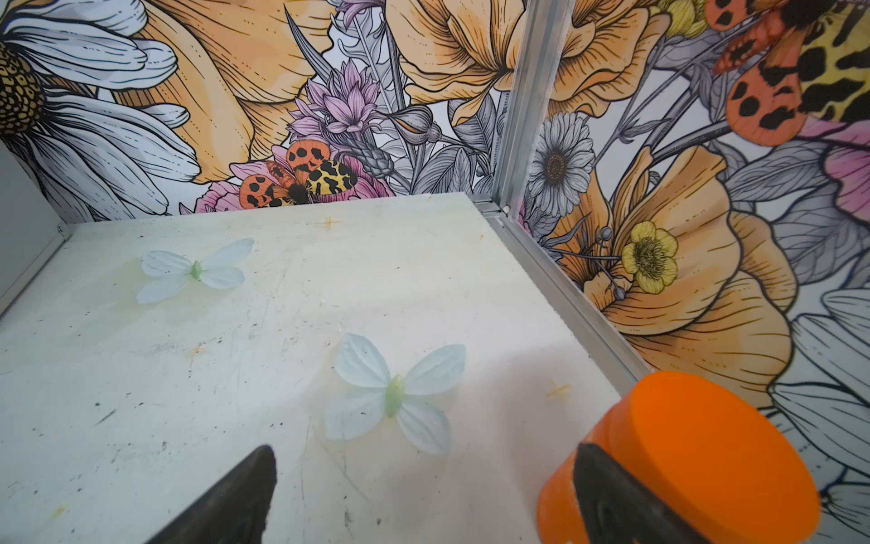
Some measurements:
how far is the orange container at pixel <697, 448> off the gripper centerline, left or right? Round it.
9 cm to the right.
